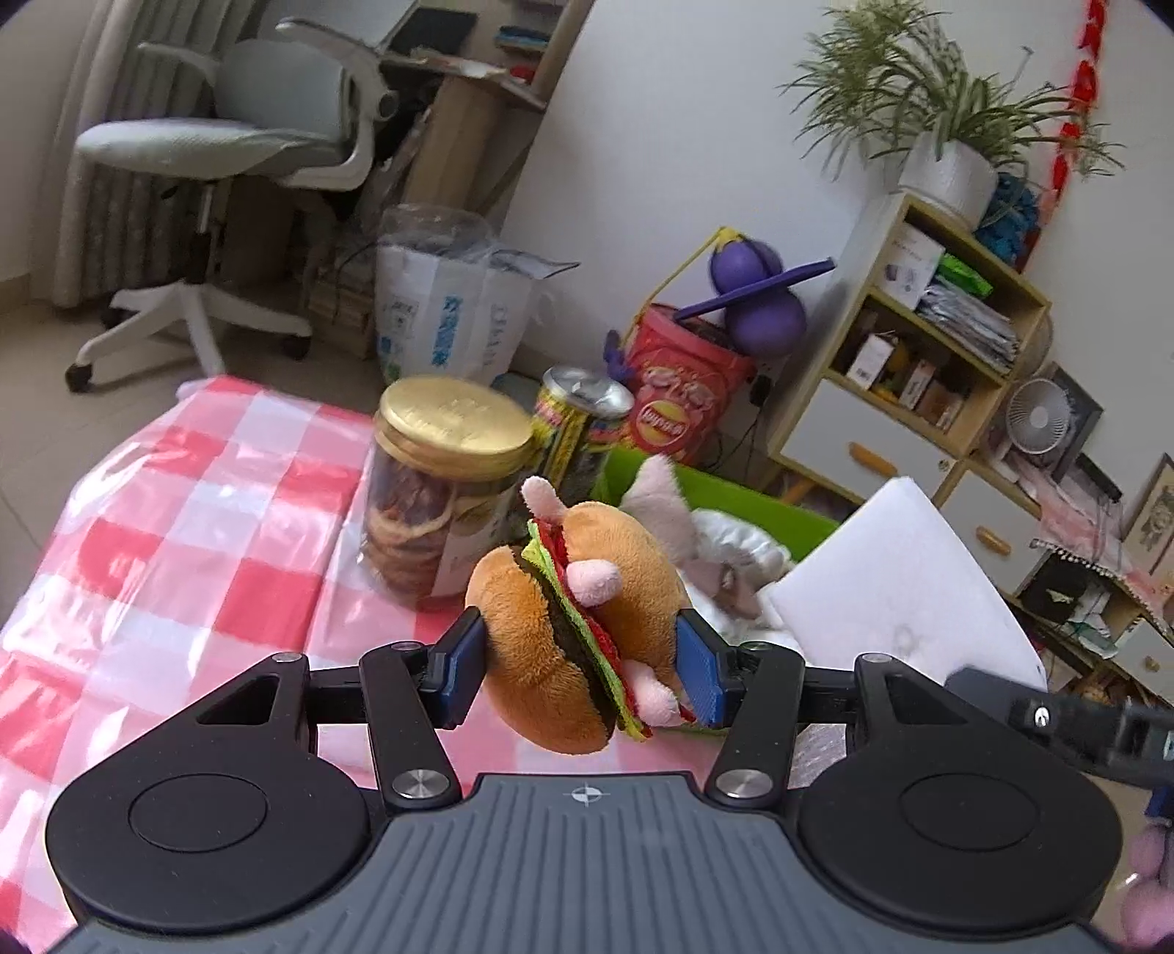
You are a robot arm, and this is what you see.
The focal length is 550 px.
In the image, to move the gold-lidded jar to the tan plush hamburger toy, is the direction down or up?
Down.
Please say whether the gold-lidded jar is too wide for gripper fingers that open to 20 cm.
No.
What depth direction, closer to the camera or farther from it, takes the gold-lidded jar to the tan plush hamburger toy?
Closer.
